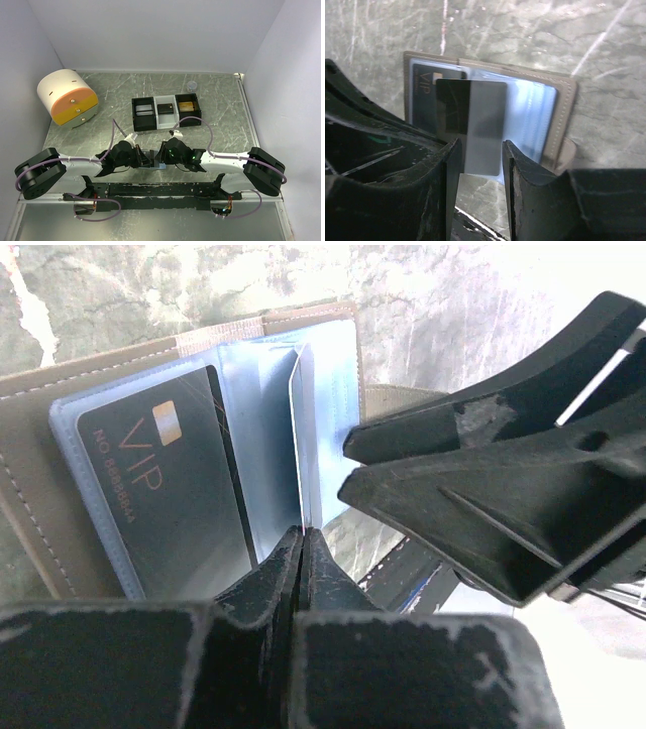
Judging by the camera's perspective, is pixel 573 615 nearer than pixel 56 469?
No

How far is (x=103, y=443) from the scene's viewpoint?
0.098 meters

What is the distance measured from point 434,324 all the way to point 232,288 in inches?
6.60

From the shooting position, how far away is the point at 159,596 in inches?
4.67

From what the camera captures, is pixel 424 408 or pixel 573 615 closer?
pixel 424 408

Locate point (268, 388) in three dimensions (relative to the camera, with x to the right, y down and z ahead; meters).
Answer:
(-0.019, -0.036, 0.139)

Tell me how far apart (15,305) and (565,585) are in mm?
188

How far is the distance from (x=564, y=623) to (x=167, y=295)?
106.2cm

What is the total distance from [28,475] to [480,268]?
329 millimetres

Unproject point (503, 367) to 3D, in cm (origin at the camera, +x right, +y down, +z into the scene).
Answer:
(18.3, -12.3, 39.6)

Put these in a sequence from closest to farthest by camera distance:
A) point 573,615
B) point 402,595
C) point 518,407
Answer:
1. point 518,407
2. point 402,595
3. point 573,615

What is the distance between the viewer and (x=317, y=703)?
29mm

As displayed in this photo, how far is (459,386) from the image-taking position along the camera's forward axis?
31.7 centimetres

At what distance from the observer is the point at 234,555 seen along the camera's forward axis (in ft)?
0.470

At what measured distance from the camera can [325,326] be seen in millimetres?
168

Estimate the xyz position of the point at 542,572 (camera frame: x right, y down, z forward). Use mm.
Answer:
(79, 30, 140)

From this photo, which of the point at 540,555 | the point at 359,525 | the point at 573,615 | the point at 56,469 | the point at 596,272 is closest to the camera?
the point at 56,469

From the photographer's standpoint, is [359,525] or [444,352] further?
[444,352]

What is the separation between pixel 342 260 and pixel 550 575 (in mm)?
156

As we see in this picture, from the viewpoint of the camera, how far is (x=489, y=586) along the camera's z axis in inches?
5.78

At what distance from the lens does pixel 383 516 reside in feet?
0.486

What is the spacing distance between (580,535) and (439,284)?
0.194 meters

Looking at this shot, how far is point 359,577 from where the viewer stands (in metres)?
0.256
